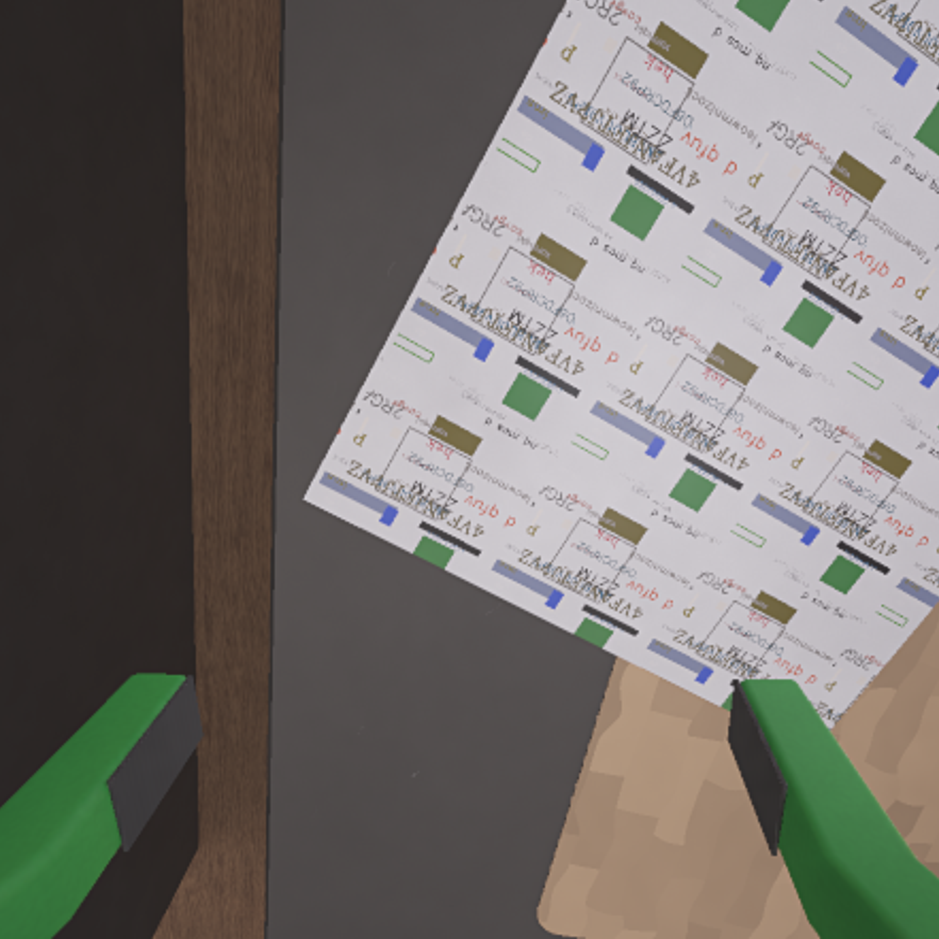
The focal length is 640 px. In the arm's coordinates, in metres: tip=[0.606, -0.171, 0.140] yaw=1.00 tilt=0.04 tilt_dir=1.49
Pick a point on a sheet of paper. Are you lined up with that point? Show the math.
Sheet of paper: pixel (795, 279)
Where the gripper would land: (486, 466)
Error right in the image ≈ 0.093 m
Error up in the image ≈ 0.060 m
Image right, in the arm's axes = (cos(yaw), sin(yaw)) = (cos(1.00), sin(1.00)) = (0.540, 0.841)
Image up, in the arm's axes = (-sin(yaw), cos(yaw)) = (-0.841, 0.540)
Move = error right · image right + error up · image up = 0.093 · (0.540, 0.841) + 0.060 · (-0.841, 0.540) = (0.000, 0.111) m
Goal = tip + move = (0.606, -0.171) + (0.000, 0.111) = (0.606, -0.060) m
Distance to move = √(0.000² + 0.111²) = 0.111 m
Lined up (within 0.02 m)? 0.111 ≥ 0.02, so no
